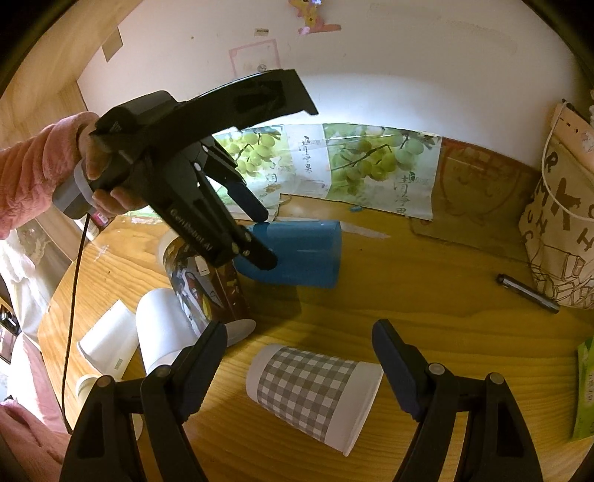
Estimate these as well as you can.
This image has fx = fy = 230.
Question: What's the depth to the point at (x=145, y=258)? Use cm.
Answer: From the viewpoint of this photo, the point at (x=145, y=258) is 32.4 cm away.

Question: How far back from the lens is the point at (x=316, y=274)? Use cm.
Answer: Measured from the camera, the point at (x=316, y=274) is 20.3 cm away.

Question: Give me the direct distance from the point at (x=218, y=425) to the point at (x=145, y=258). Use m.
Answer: The point at (x=145, y=258) lies at a distance from the point at (x=218, y=425) of about 0.293 m.

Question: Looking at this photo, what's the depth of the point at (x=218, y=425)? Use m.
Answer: In camera coordinates, the point at (x=218, y=425) has a depth of 0.161 m.

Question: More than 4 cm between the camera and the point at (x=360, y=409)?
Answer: yep

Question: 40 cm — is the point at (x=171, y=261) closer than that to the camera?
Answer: yep

